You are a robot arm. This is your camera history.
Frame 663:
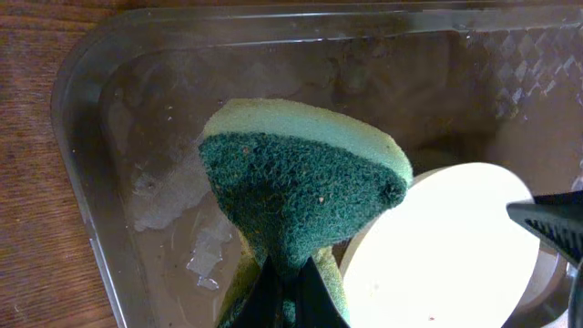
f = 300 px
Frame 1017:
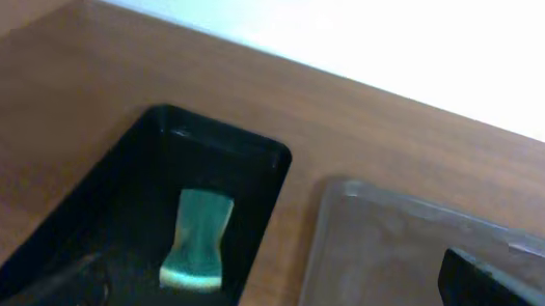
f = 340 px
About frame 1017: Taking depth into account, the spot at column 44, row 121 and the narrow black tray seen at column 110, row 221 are 17.9cm apart.
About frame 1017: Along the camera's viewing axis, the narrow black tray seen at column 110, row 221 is 34.7cm out.
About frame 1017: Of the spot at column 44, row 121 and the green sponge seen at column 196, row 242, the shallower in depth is the green sponge seen at column 196, row 242.
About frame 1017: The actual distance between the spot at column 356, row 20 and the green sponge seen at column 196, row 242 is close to 41.6cm.
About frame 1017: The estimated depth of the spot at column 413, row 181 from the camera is 45.7cm.
